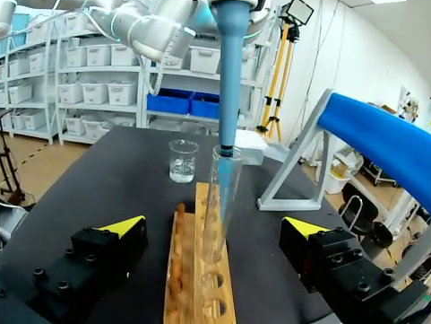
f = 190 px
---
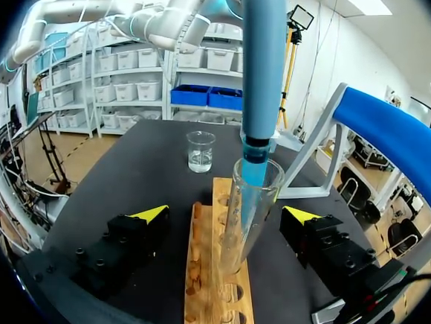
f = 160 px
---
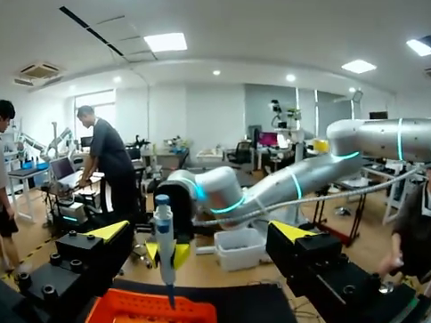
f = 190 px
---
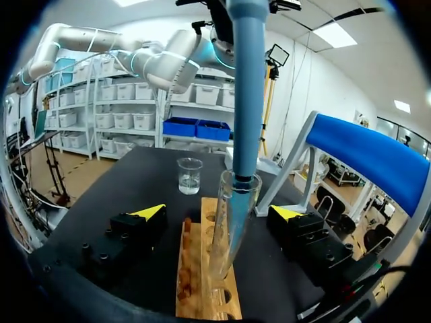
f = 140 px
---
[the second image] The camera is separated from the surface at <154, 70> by 145.4 centimetres.
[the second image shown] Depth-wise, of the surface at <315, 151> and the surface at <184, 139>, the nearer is the surface at <184, 139>.
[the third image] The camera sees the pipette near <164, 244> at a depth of 22.6 centimetres.
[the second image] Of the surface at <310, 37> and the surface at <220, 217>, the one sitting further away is the surface at <310, 37>.
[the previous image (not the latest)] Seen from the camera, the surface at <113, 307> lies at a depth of 34.6 centimetres.
